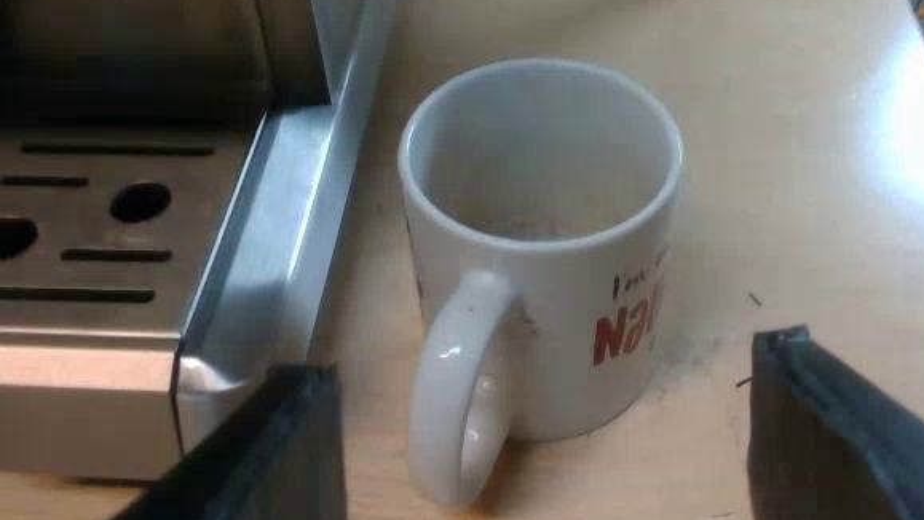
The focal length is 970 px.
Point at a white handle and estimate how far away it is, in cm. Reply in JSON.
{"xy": [463, 397], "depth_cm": 24.1}
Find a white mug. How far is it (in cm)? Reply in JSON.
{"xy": [540, 165], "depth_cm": 32.7}
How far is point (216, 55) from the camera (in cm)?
35.5
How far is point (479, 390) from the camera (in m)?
0.293
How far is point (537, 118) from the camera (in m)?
0.314
